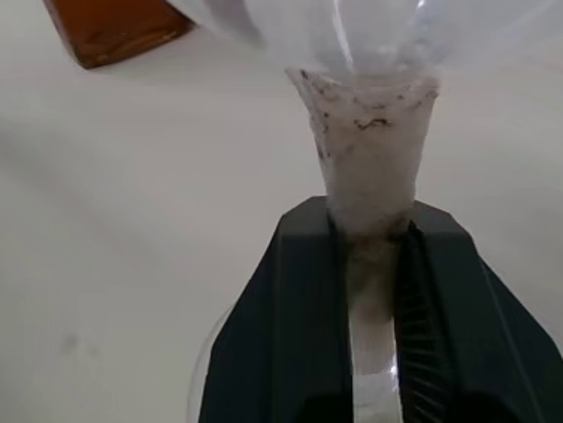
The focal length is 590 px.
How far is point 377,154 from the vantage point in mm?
70

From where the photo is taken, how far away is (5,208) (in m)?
0.192

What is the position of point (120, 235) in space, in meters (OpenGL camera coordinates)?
(-0.047, -0.007, -0.173)

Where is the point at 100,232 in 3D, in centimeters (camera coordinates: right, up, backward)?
(-5.3, -0.6, -17.6)

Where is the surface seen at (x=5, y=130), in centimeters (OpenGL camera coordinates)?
(-10.6, 3.1, -22.6)

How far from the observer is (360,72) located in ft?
0.209

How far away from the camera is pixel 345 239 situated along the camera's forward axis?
0.080m

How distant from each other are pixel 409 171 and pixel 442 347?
22 mm

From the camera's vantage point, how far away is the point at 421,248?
77 mm

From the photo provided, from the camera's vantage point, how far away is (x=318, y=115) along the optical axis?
68 millimetres

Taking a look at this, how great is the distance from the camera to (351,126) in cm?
6.8

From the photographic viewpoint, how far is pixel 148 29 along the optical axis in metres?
0.246

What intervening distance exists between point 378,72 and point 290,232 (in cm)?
2.5

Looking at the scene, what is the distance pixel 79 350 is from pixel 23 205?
0.065 meters

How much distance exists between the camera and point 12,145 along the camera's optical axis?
218 millimetres
